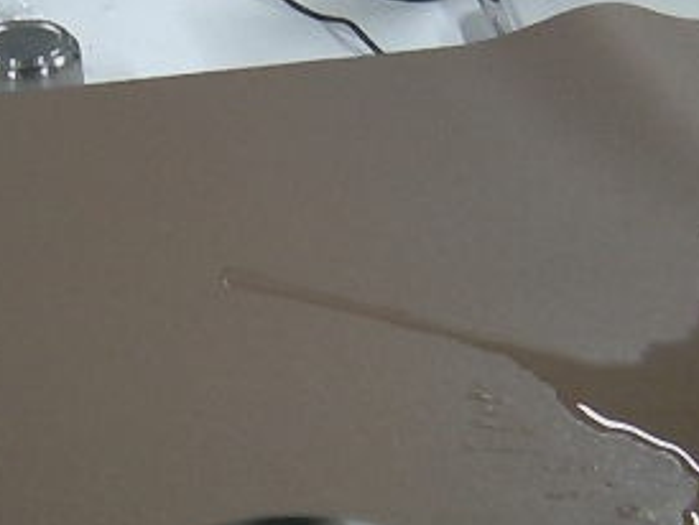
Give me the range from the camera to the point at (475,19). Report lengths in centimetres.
75.5
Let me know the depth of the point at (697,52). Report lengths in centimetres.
49.9
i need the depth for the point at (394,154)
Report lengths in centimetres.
43.2
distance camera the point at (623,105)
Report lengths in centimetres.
46.0
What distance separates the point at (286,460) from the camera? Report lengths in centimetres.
30.7
